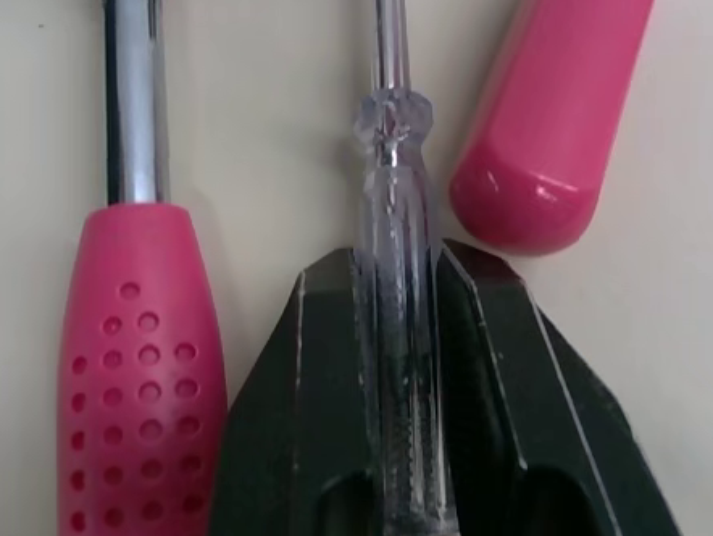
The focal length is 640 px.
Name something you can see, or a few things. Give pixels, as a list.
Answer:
- clear screwdriver (392, 154)

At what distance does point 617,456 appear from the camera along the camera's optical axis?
59 mm

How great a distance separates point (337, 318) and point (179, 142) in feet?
0.158

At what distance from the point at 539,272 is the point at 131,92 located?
2.73 inches

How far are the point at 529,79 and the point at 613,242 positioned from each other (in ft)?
0.098

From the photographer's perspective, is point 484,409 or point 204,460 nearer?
point 484,409

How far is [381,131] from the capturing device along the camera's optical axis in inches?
3.68

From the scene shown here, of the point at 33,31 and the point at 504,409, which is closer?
the point at 504,409

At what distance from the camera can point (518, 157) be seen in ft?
0.281

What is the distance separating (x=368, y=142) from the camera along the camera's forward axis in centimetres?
9.5

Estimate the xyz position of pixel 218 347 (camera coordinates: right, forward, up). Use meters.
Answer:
(-0.020, 0.092, -0.012)

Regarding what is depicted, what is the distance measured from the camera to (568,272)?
98 millimetres

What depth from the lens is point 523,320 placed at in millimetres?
70

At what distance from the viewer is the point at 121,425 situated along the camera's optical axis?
0.274 ft

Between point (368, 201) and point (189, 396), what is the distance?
0.121 feet

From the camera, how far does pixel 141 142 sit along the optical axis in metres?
0.096

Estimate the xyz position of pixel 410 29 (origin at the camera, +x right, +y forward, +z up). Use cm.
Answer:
(0.9, 10.8, 4.1)

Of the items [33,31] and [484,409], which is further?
[33,31]
